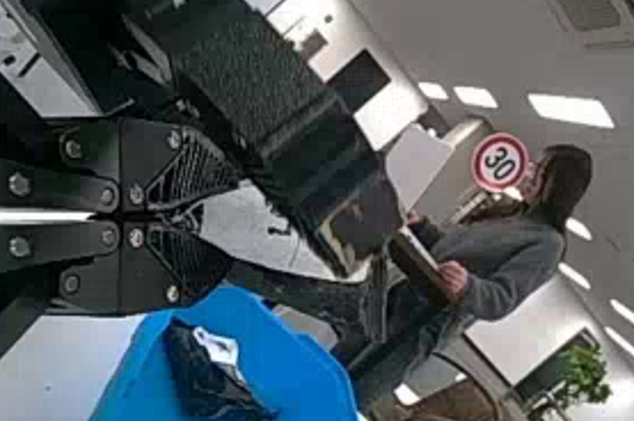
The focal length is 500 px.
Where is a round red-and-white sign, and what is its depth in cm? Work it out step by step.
Position in the image: (502, 159)
Edge pixels: (478, 183), (519, 143)
Size in pixels = √((519 − 478)² + (183 − 143)²) = 57 px
True size ≈ 45.7 cm
Depth = focal length × true size ÷ size in pixels = 500 × 45.7 ÷ 57 = 400.9 cm
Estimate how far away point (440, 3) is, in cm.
494.8
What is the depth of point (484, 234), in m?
1.722
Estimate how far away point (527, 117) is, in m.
5.323
